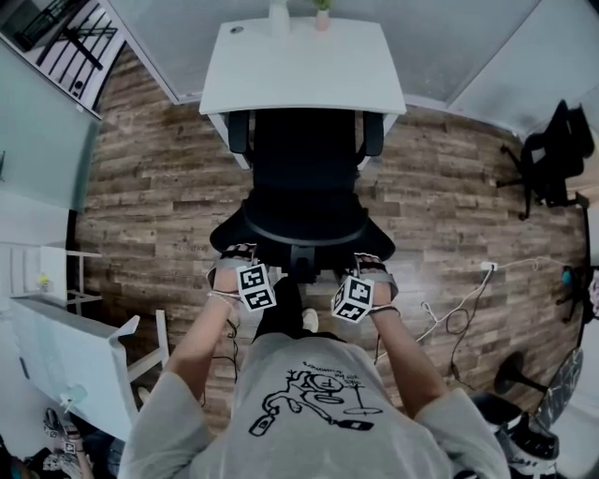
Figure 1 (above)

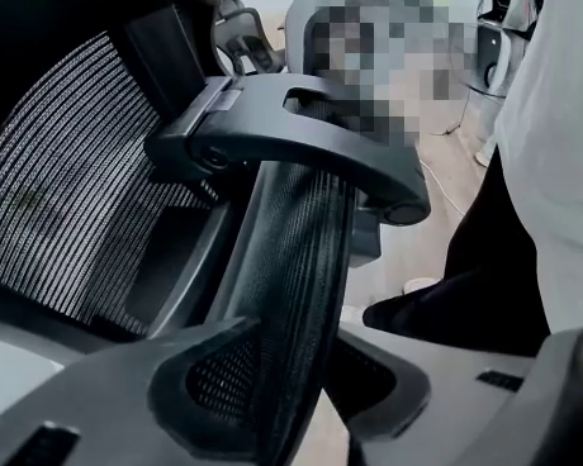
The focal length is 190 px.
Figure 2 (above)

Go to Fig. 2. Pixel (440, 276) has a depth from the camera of 72.3 centimeters.
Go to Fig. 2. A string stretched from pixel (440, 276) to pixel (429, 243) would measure 16.1 centimeters.
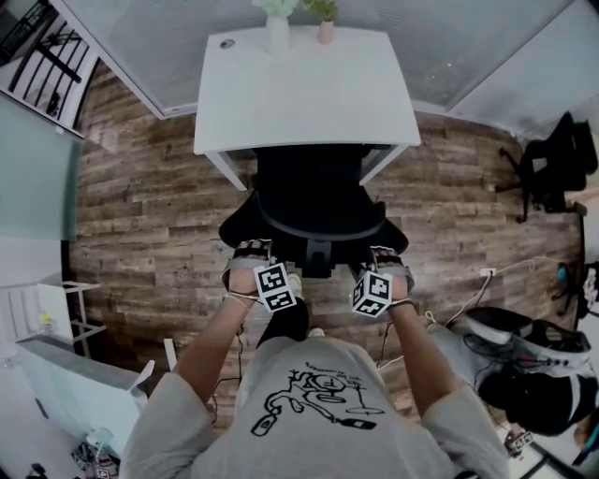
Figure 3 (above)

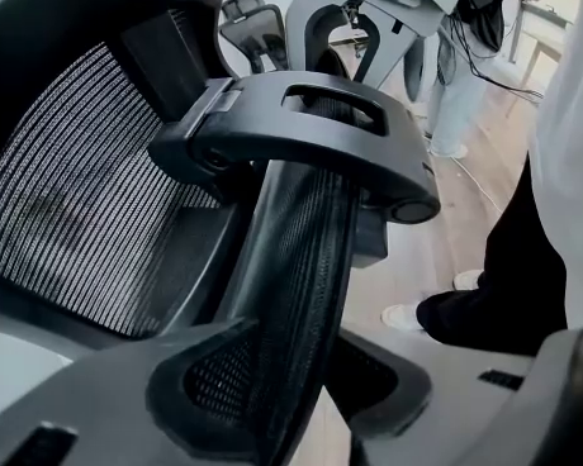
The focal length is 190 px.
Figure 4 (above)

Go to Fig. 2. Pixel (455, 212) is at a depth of 80.7 centimeters.
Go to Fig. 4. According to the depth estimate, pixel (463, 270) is 68.6 centimeters from the camera.
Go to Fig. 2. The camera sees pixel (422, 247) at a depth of 79.2 centimeters.
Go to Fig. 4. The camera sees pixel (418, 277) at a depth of 74.4 centimeters.
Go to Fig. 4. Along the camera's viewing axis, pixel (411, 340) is 64.4 centimeters out.
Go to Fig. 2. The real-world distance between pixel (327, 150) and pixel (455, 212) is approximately 109.4 centimeters.
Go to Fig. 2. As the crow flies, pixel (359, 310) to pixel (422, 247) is 41.8 centimeters.
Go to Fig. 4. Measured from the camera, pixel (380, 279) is 80.1 centimeters away.
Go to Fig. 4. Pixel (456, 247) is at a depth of 73.0 centimeters.
